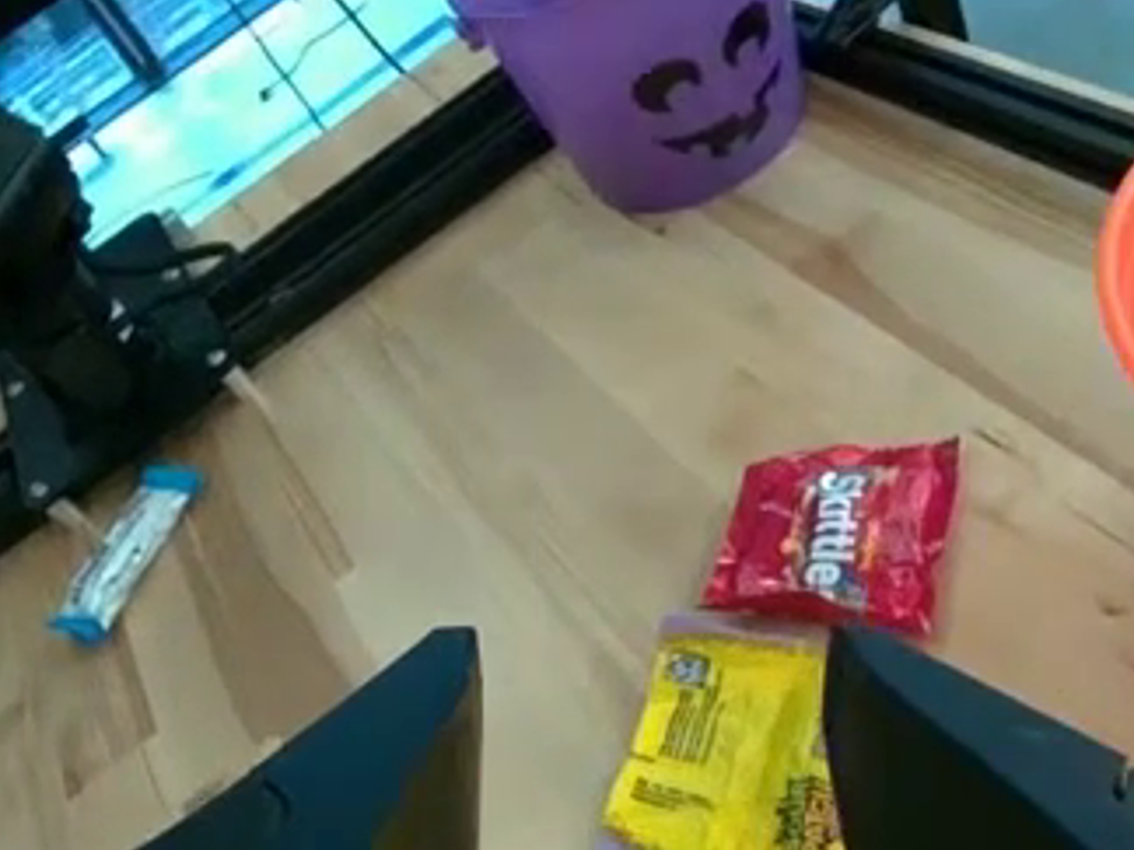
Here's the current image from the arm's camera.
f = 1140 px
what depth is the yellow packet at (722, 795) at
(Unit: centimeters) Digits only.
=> 32.2
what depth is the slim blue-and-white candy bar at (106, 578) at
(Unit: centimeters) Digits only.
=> 49.7
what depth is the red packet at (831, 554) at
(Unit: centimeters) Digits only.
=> 35.1
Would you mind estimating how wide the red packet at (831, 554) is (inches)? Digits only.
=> 2.7
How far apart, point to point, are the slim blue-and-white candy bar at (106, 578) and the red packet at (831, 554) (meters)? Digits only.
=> 0.319
